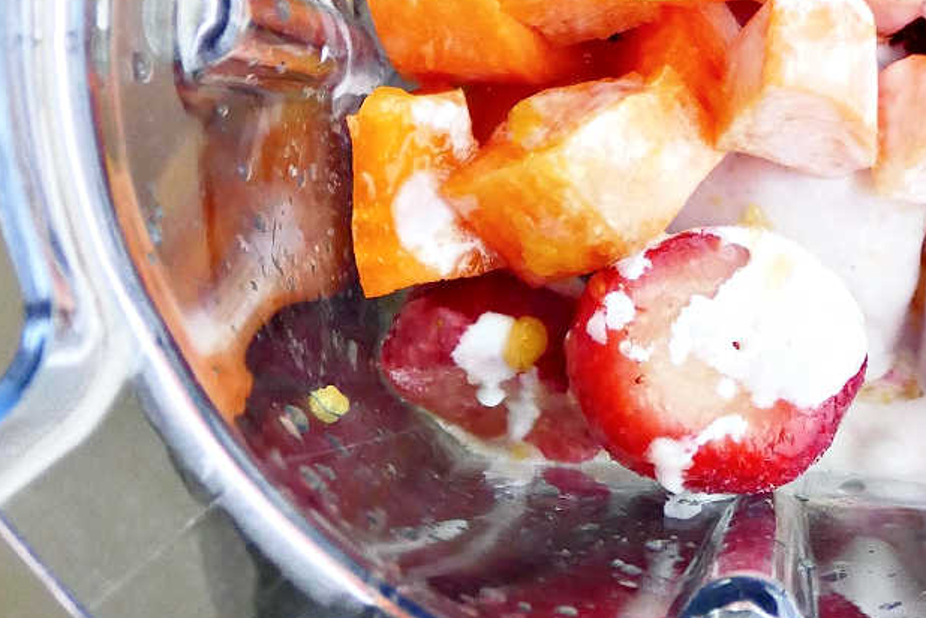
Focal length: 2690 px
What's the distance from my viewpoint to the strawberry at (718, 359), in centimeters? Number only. 33.3
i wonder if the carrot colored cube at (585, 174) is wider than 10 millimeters yep
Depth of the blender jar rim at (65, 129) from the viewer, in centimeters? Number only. 31.5
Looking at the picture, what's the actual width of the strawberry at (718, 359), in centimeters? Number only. 3.7
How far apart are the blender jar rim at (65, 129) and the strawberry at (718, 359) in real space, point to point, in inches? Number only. 3.3
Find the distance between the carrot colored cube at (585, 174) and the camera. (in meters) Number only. 0.332
